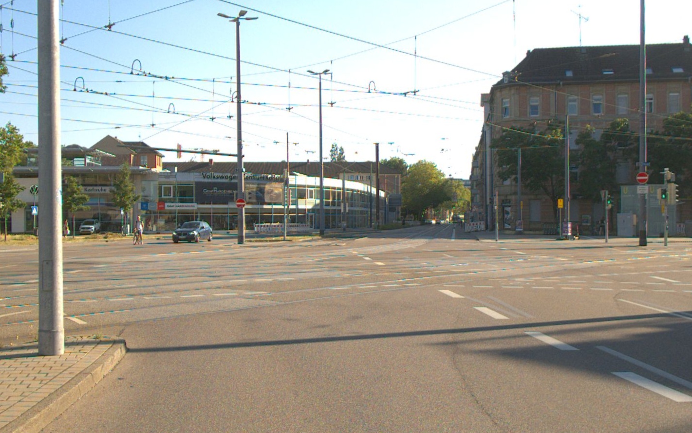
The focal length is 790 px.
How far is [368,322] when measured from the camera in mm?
12324

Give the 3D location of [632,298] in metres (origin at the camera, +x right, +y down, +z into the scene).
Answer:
(5.92, 1.62, 16.40)

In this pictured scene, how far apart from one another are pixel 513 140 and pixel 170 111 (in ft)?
176

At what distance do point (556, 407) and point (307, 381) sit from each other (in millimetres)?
2384

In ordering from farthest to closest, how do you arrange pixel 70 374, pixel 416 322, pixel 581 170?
1. pixel 581 170
2. pixel 416 322
3. pixel 70 374

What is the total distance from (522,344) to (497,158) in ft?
228

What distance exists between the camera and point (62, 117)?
8.29 m

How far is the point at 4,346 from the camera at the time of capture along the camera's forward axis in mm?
8630

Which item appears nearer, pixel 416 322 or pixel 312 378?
pixel 312 378

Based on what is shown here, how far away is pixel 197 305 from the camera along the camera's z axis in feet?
46.4

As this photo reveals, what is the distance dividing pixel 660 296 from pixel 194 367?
38.7ft

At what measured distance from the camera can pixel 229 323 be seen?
38.6 feet

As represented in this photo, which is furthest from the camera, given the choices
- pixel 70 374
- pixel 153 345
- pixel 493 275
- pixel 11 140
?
pixel 11 140

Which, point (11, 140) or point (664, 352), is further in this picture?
point (11, 140)

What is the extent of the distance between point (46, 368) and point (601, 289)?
1383cm

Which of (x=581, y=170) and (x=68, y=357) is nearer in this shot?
(x=68, y=357)

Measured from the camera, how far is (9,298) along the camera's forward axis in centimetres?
1572

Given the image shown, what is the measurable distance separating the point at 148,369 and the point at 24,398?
6.62ft

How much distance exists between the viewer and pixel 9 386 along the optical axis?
6.67 metres

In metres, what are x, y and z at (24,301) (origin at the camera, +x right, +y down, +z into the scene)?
(-6.24, 1.56, 15.09)

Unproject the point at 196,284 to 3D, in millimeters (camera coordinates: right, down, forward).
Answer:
(-3658, 1572, 19087)

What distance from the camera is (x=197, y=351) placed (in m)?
9.31

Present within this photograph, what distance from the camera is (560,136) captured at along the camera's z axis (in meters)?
74.9
